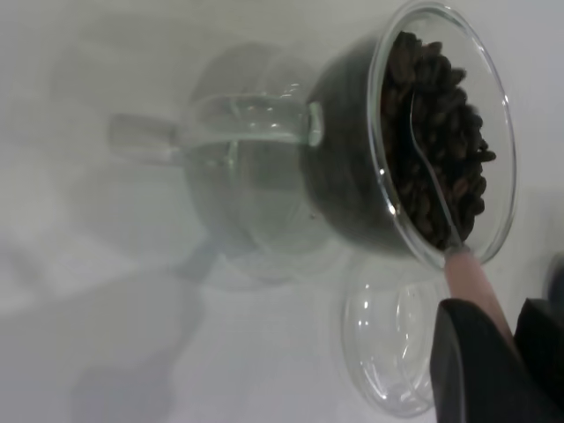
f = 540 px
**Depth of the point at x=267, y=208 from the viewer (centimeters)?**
22.5

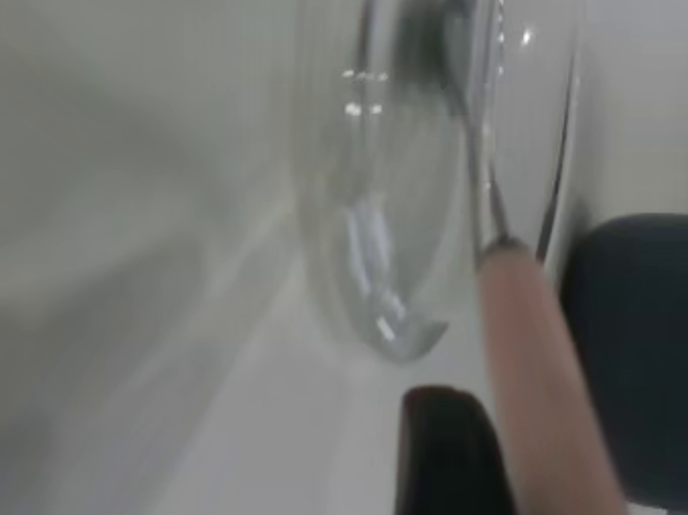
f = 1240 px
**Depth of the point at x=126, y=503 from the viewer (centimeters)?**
13.9

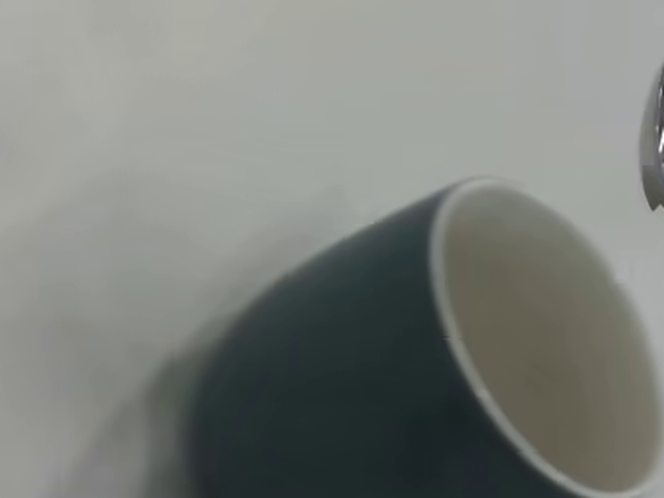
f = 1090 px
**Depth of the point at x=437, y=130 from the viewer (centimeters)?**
45.1

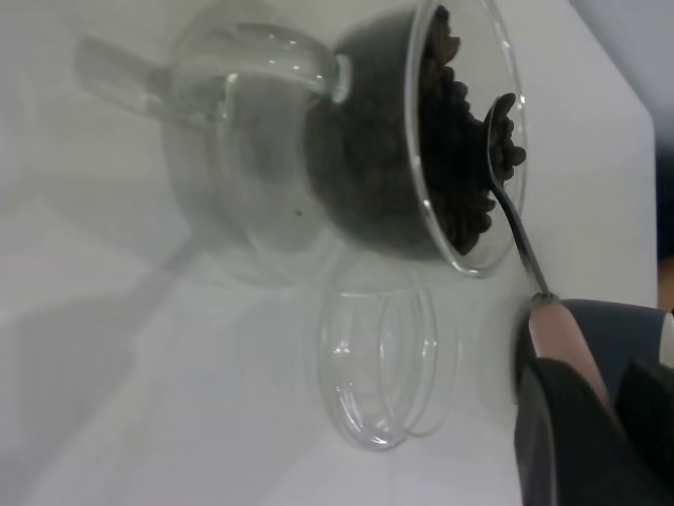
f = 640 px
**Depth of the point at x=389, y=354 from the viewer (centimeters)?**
30.6

